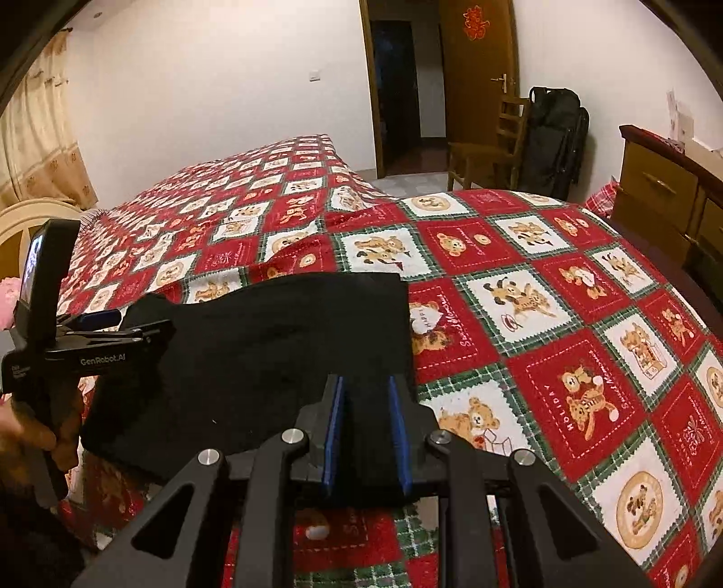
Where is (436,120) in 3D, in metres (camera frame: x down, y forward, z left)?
(-2.496, 2.923, -0.946)

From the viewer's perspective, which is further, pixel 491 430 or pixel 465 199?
pixel 465 199

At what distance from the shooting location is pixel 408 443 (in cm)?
7.6

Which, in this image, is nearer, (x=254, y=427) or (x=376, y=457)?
(x=376, y=457)

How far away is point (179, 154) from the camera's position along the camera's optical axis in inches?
60.17

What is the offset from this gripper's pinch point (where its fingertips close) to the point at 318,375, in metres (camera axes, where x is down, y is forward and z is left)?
(-0.003, 0.012, 0.025)

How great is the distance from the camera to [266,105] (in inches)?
60.90

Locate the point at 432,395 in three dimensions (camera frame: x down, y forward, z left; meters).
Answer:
(0.050, 0.156, -0.041)

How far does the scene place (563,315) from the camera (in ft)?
0.62

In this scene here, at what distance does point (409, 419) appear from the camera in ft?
0.28

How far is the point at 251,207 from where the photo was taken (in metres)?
0.44

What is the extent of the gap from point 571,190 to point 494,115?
743 millimetres

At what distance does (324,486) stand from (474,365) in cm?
13.5

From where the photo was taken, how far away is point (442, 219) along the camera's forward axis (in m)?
0.31

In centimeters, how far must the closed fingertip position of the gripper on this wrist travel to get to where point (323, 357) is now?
3.2

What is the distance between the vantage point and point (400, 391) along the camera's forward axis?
0.10m

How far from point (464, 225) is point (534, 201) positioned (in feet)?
0.53

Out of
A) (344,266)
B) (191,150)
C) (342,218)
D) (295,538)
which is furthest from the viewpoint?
(191,150)

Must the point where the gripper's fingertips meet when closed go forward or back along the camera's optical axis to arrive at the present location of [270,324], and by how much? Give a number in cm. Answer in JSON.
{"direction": "forward", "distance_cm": 4.0}

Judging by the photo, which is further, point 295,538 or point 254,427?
point 254,427

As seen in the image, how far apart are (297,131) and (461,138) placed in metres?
1.30

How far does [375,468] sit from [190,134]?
2.35m

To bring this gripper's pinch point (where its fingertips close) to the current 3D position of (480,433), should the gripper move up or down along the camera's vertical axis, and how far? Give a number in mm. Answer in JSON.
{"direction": "down", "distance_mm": 31}

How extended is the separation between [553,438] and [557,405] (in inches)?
0.93

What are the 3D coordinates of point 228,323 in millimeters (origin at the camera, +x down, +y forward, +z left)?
(9, 179, 96)

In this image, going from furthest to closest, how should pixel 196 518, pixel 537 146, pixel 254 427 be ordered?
pixel 537 146 → pixel 254 427 → pixel 196 518

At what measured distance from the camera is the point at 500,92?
3.891 feet
